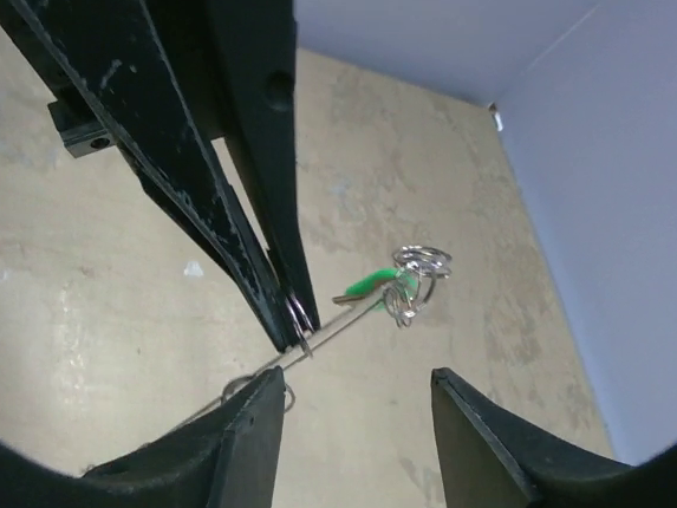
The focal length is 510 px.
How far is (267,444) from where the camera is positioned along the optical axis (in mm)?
113

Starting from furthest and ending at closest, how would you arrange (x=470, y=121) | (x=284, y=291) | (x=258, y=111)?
(x=470, y=121) → (x=284, y=291) → (x=258, y=111)

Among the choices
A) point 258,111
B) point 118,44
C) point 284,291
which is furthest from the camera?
point 284,291

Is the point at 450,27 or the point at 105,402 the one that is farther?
the point at 450,27

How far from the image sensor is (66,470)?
42mm

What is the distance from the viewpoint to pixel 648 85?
2.238 feet

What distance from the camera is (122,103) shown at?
0.372 feet

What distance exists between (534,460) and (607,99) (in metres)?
0.80

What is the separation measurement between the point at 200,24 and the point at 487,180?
0.72 m

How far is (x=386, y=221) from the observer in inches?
24.79

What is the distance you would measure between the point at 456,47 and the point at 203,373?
62.4 centimetres

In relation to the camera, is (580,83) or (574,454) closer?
(574,454)

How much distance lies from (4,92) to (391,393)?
451 millimetres

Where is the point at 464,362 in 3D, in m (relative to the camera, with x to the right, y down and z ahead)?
(0.148, 0.126, 0.588)

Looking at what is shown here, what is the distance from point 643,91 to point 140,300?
68.9 cm

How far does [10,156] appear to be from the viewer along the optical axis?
0.44 m

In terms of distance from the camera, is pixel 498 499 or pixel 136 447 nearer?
pixel 498 499

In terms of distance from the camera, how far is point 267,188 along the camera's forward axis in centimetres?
13.9

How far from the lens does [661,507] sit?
0.124 ft

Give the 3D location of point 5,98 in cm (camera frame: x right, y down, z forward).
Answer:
(-29.0, -13.5, 46.3)

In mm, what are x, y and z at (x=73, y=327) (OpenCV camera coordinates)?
(-204, 57, 404)

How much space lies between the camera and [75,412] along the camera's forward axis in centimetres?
37.8

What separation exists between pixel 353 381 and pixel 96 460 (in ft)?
0.76
